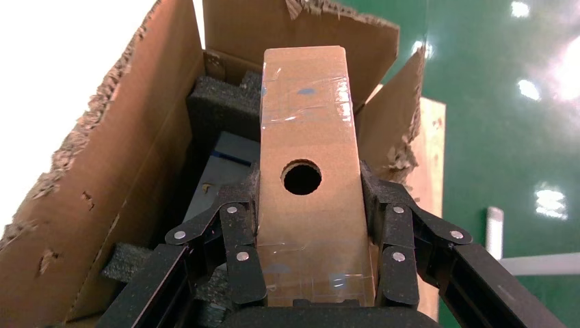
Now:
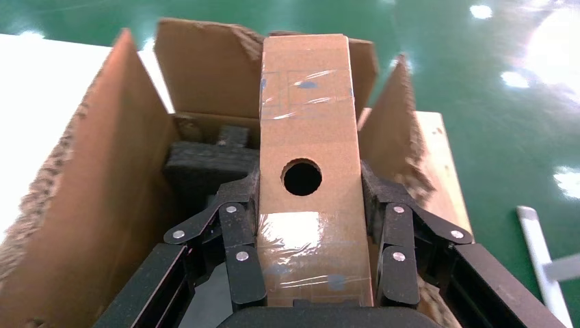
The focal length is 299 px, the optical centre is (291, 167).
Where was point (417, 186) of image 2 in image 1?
[403, 160]
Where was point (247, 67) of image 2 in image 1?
[284, 25]
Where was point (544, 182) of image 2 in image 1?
[521, 192]
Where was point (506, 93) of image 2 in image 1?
[513, 102]
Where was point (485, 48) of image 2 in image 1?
[508, 51]
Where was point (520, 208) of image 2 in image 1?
[491, 209]
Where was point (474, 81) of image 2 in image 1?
[487, 81]
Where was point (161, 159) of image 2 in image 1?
[188, 88]
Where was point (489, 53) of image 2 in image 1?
[511, 57]
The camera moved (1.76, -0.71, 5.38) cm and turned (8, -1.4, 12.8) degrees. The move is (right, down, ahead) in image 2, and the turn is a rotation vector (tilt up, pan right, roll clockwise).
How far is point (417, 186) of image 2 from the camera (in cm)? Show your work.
Same point in image 1: (403, 160)
Lens distortion: small
Corrected for the turn = (403, 160) rotated by (-8, 1.4, -12.8) degrees = (412, 176)
Disparity in y = 176 - 186 = -10 px
Pixels from centre = 176 - 167 = 9 px
Depth = (focal length × move down - pixels from centre × move ahead) / disparity = (299 × (-0.71) - 9 × 5.38) / (-10) = (-212.29 - 48.42) / (-10) = -260.71 / (-10) = 26.1 cm
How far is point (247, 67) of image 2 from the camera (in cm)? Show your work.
Same point in image 1: (284, 25)
Lens distortion: small
Corrected for the turn = (284, 25) rotated by (-8, 1.4, -12.8) degrees = (266, 77)
Disparity in x = 266 - 247 = 19 px
Pixels from centre = 266 - 291 = -25 px
Depth = (focal length × move right - pixels from centre × move ahead) / disparity = (299 × 1.76 - (-25) × 5.38) / 19 = (526.24 - (-134.5)) / 19 = 660.74 / 19 = 34.8 cm
